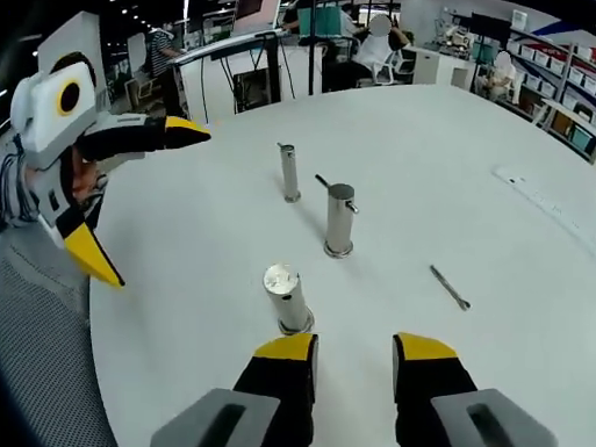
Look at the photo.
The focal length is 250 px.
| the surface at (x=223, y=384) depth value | 5.5in. |
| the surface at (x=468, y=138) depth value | 14.9in. |
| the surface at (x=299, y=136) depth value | 15.2in. |
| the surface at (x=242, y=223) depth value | 9.9in. |
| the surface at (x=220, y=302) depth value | 7.4in. |
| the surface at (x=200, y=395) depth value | 5.3in. |
